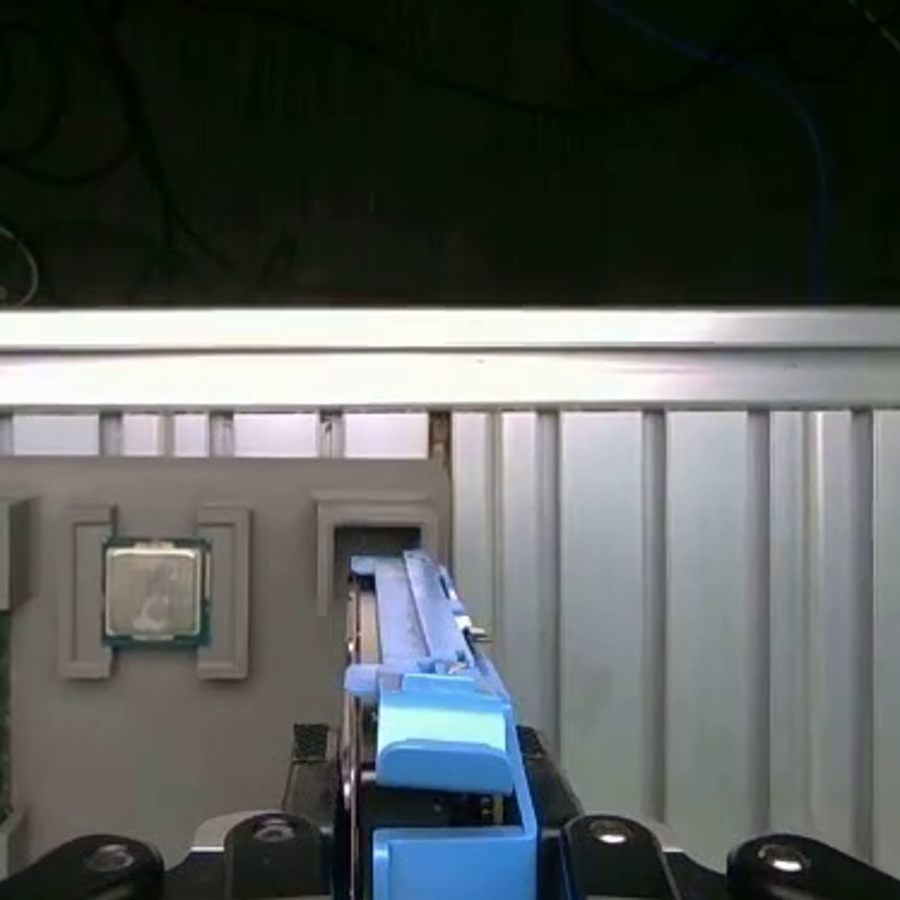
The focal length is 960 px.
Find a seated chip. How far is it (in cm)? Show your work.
Location: (157, 578)
Edges: (104, 593), (208, 593)
Span in pixels = 208 - 104 = 104 px
True span ~ 3.5 cm
Depth = focal length * true span / span in pixels = 960 * 3.5 / 104 = 32.3 cm
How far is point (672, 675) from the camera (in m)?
0.351
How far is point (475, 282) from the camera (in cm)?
118.9
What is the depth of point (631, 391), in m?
0.351
